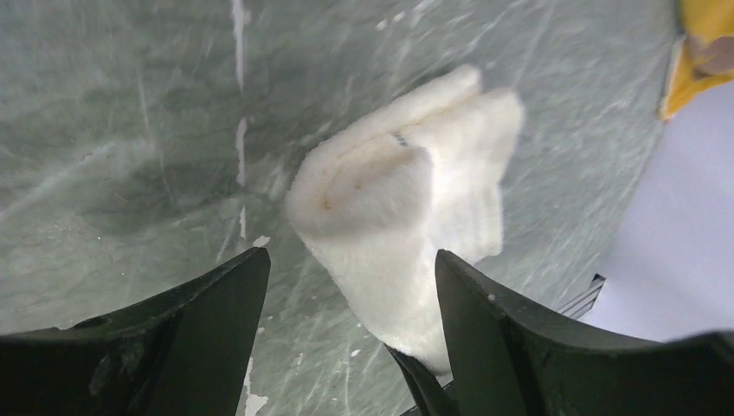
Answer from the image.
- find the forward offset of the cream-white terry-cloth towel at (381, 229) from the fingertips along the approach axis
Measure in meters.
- 0.02 m from the fingertips.
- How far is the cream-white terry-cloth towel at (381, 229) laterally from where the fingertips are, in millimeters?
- It comes to 13 mm to the right.
